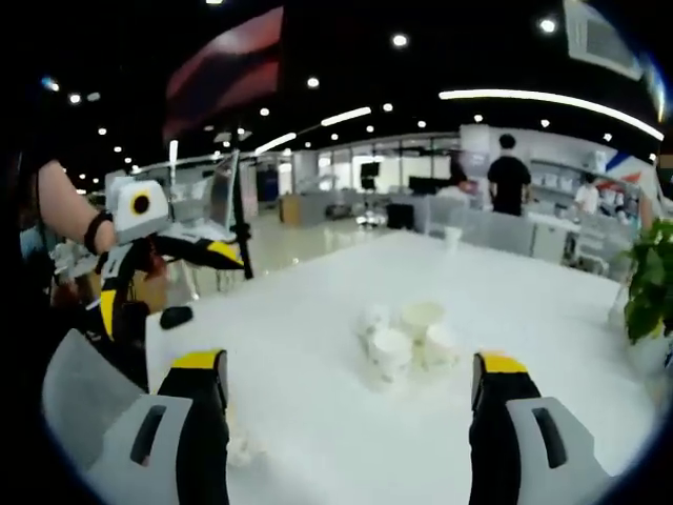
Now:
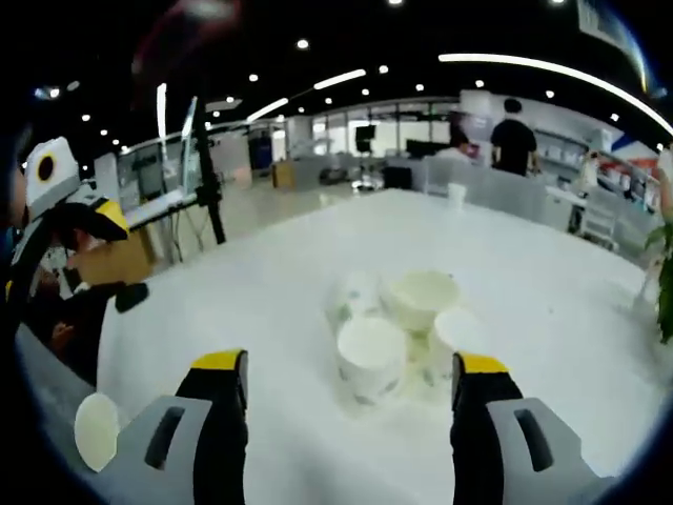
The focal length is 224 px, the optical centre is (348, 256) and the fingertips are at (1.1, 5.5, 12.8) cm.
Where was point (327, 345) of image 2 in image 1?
[357, 357]
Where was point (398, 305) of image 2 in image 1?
[406, 324]
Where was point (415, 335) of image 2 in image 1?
[417, 342]
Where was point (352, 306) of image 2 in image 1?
[377, 326]
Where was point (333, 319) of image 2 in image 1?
[363, 334]
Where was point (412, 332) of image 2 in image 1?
[415, 341]
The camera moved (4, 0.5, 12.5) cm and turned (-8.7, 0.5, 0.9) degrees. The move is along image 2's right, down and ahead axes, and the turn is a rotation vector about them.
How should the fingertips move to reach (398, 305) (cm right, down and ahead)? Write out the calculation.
Match in image 1: (406, 324)
Lens distortion: too large to triangulate
Depth ≈ 19.8 cm
Right of the camera ≈ 4.5 cm
Down from the camera ≈ 4.5 cm
Offset = (right, down, depth) − fingertips = (4.5, 4.5, 19.8) − (1.1, 5.5, 12.8) = (3.4, -1.0, 7.0) cm
Between the fingers? no
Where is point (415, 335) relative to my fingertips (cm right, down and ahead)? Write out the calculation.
Match in image 1: (417, 342)
Lens distortion: too large to triangulate
Depth ≈ 19.6 cm
Right of the camera ≈ 6.4 cm
Down from the camera ≈ 7.5 cm
Offset = (right, down, depth) − fingertips = (6.4, 7.5, 19.6) − (1.1, 5.5, 12.8) = (5.3, 2.0, 6.8) cm
Between the fingers? no
